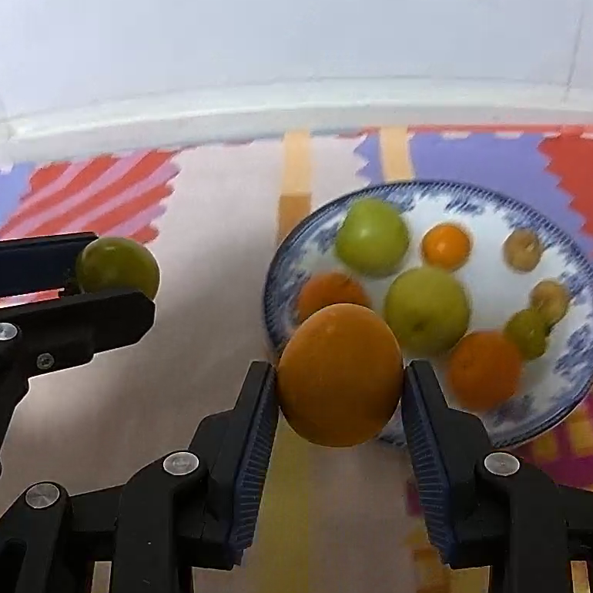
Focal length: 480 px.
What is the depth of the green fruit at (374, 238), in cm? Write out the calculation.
True size: about 4.4 cm
Opposite edges: (342, 223), (406, 253)
Size in the image = sqrt((406 - 342)^2 + (253 - 223)^2) = 71 px
Depth = focal length * true size / size in the image = 480 * 4.4 / 71 = 29.7 cm
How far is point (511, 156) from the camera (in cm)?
40.7
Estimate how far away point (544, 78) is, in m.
0.41
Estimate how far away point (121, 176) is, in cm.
41.1
